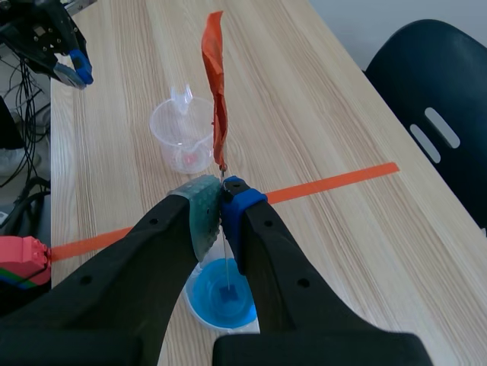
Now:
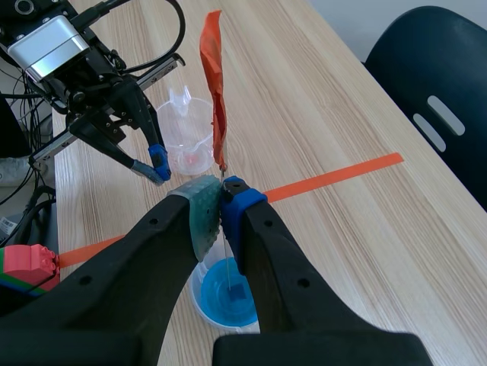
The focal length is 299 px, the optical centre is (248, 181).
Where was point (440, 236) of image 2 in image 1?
[431, 246]
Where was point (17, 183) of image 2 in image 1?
[8, 173]
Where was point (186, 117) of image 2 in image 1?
[186, 116]
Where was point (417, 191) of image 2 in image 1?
[411, 200]
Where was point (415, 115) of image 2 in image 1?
[412, 126]
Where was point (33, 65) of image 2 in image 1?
moved
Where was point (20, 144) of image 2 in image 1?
[15, 134]
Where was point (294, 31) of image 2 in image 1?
[297, 36]
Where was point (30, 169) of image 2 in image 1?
[23, 159]
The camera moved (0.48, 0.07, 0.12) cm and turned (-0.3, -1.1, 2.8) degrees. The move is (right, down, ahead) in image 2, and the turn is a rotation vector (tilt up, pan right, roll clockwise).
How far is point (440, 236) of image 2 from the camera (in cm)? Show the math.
Same point in image 1: (431, 246)
Lens distortion: small
With the camera's turn undone = (431, 246) rotated by (0.3, 1.1, -2.8) degrees = (442, 236)
Shift in x = 442 - 440 = 2 px, too small to triangulate
Estimated depth ≈ 42.3 cm
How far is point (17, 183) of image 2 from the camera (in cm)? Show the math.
Same point in image 1: (8, 173)
Lens distortion: too large to triangulate
Estimated depth ≈ 118.4 cm
